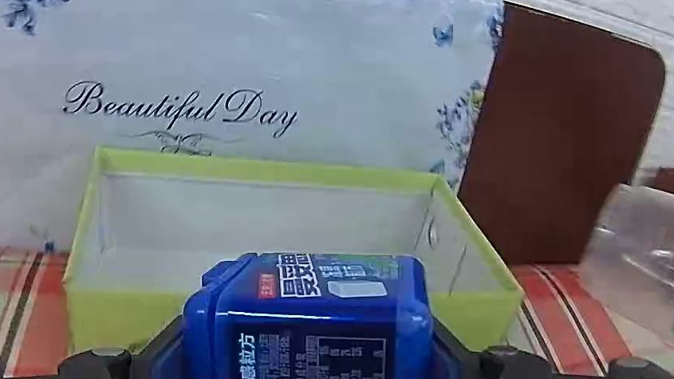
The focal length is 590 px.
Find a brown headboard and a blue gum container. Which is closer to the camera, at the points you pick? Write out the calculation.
Brown headboard: pixel (572, 92), depth ≈ 48.9 cm
Blue gum container: pixel (310, 352), depth ≈ 12.0 cm
Depths: 12.0 < 48.9
Answer: blue gum container
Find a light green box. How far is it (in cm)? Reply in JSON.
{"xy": [159, 219], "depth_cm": 46.1}
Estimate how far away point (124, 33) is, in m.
0.39
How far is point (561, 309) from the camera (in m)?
0.49
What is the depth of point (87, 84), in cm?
40.3
